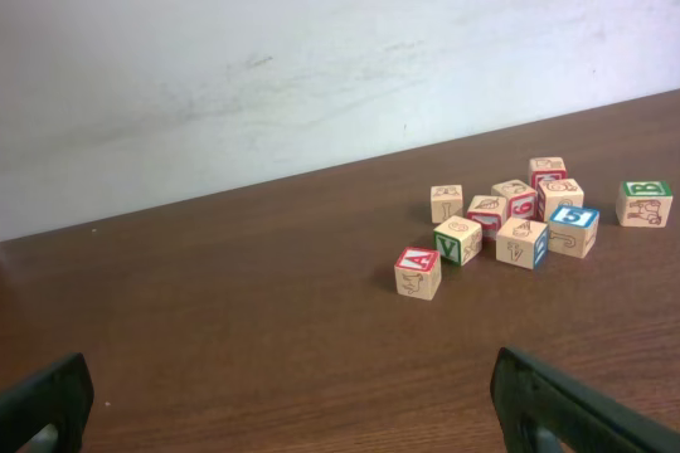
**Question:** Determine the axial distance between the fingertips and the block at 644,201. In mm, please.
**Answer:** About 246 mm.

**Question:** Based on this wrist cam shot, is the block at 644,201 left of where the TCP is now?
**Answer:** No.

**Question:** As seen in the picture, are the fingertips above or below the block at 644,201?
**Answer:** Below.

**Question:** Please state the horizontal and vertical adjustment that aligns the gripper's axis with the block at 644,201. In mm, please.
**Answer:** 295 mm to the right; 59 mm down.

